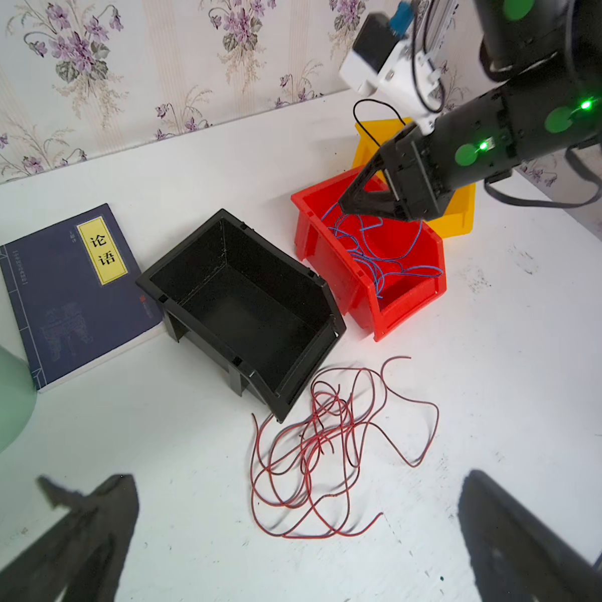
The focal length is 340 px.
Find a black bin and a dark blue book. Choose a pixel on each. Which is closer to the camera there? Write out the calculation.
Black bin: at (243, 299), depth ~ 40.4 cm
Dark blue book: at (86, 314), depth ~ 36.3 cm
Comparison: 36.3 < 40.4
Answer: dark blue book
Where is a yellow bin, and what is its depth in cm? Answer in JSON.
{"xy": [453, 224], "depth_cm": 46.6}
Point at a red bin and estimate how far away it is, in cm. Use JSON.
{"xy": [356, 297], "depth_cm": 37.2}
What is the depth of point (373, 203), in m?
0.326
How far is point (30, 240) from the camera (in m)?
0.399
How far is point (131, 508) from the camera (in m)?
0.094
